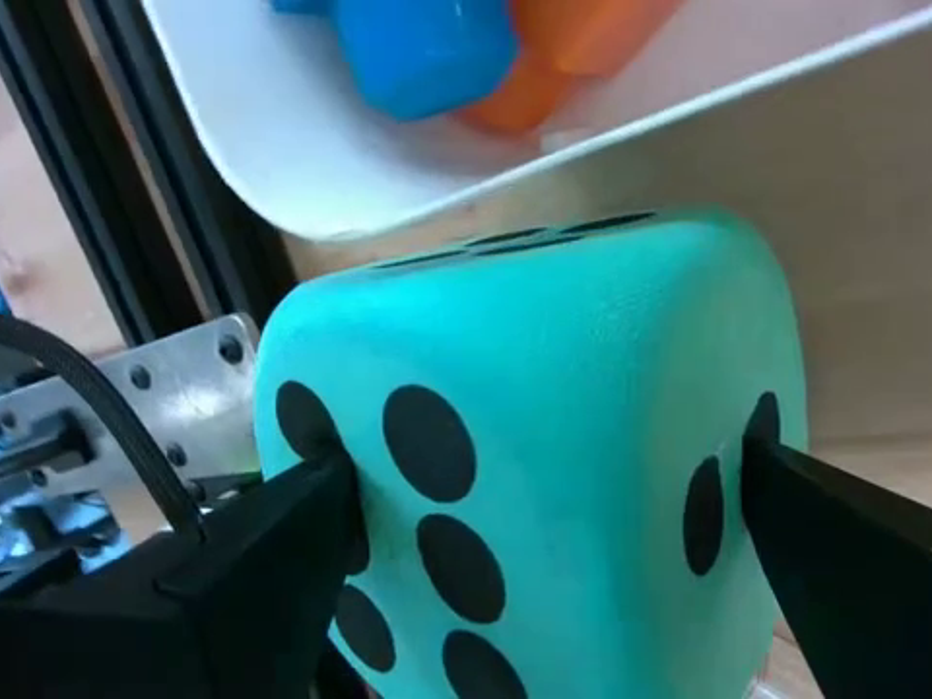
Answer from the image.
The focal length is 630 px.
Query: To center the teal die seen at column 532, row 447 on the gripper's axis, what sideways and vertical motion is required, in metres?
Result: Correction is 0.006 meters to the left and 0.018 meters up.
